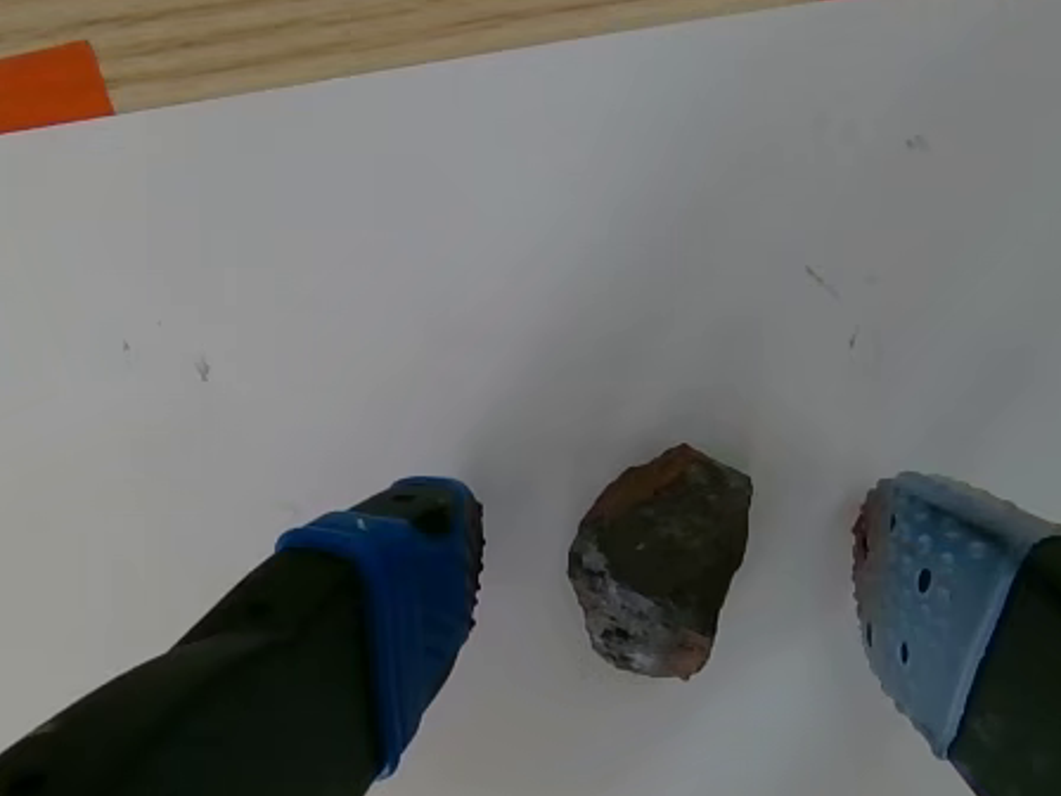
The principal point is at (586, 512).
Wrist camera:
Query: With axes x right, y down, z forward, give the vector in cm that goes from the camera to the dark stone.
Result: 0.9, 0.5, 10.6
